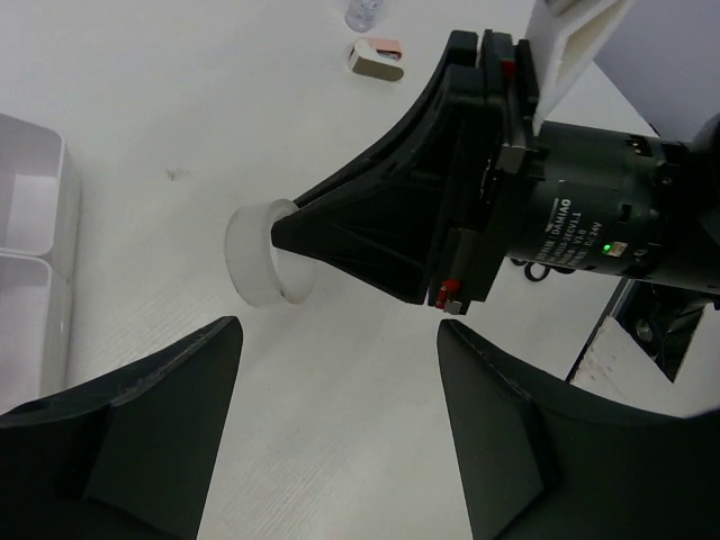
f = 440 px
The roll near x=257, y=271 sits 7.7 in from the camera.
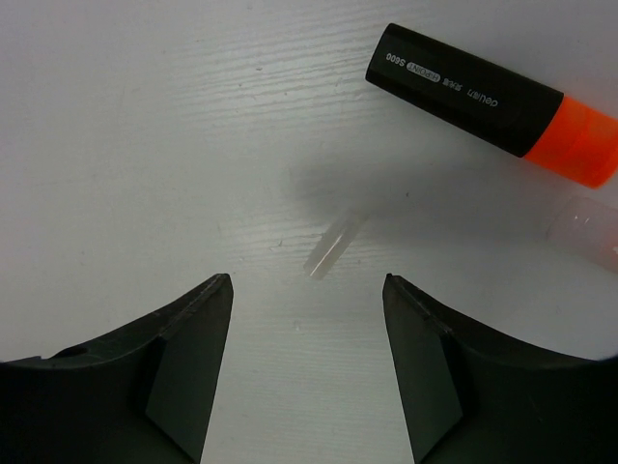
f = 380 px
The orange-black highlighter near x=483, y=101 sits 5.8 in from the camera.
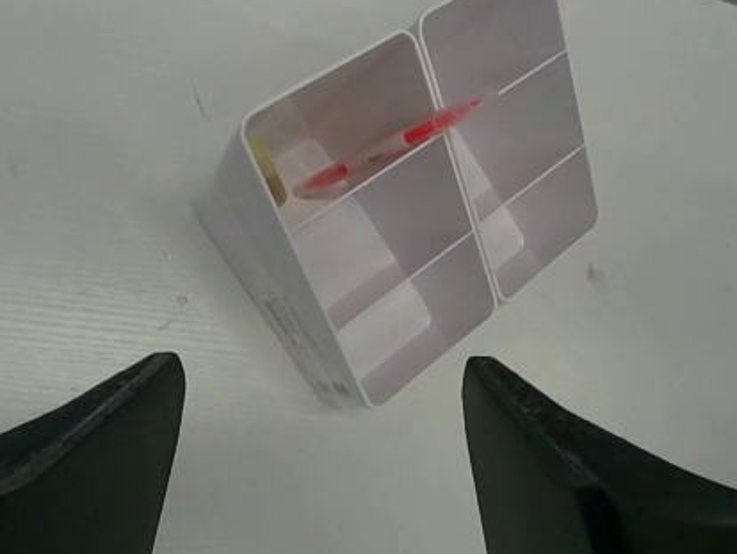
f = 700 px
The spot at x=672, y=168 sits 21.6 in from the camera.
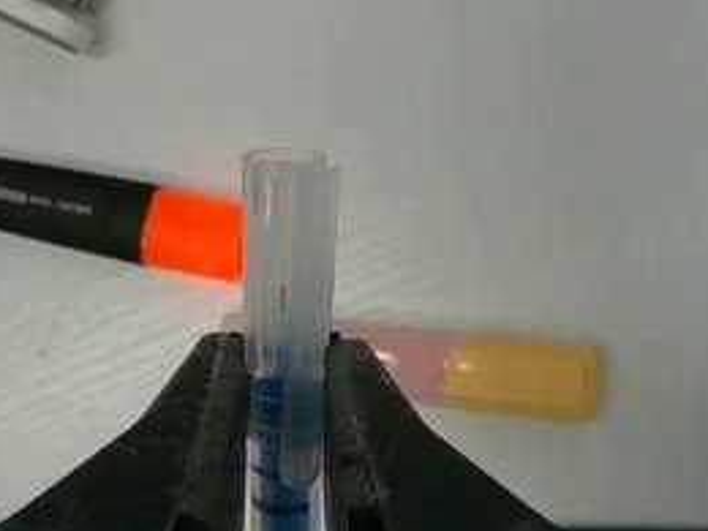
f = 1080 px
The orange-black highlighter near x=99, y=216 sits 13.7 in from the camera.
